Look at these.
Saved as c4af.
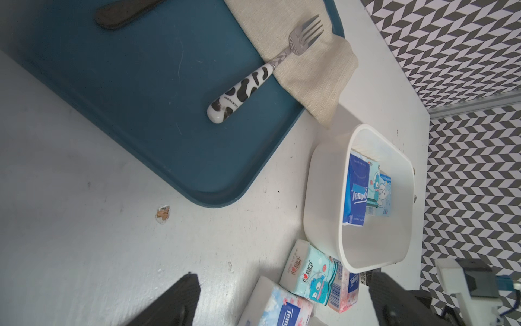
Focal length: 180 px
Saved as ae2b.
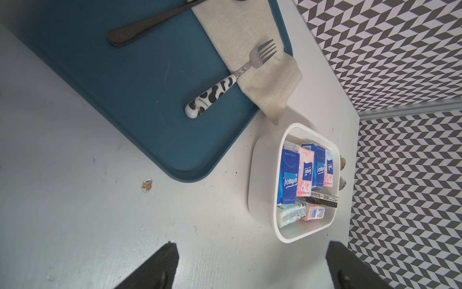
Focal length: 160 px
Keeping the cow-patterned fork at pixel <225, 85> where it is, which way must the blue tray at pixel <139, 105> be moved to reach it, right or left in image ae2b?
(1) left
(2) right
(2)

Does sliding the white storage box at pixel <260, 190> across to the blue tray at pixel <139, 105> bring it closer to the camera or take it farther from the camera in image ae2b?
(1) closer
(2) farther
(1)

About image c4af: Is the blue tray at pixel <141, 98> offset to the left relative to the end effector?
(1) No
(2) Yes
(2)

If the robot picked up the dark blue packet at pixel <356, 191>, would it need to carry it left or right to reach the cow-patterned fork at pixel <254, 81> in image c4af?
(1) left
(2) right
(1)

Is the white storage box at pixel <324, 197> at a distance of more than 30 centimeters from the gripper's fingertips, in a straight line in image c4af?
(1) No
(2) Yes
(1)

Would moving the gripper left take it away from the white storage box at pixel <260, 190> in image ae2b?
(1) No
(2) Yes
(2)

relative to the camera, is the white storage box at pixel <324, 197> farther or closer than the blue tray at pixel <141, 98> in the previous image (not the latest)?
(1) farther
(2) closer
(1)

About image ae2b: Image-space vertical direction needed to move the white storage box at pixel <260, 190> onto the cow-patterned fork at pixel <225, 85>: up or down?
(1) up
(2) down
(1)

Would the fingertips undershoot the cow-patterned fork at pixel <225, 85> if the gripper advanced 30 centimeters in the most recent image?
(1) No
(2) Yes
(1)

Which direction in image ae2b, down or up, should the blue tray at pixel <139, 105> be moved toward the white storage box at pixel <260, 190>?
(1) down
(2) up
(1)

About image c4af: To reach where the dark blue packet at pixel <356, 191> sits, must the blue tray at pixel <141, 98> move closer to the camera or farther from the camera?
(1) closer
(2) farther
(2)

